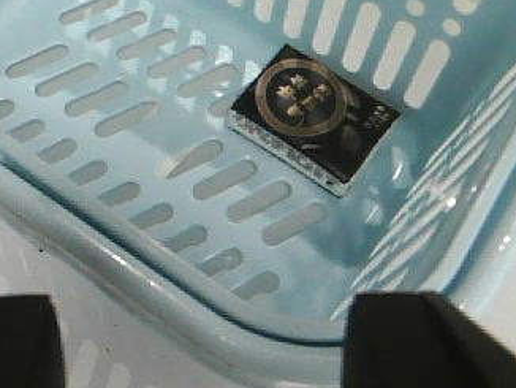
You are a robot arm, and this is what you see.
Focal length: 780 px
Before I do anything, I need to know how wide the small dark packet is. 0.071 m
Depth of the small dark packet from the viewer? 0.409 m
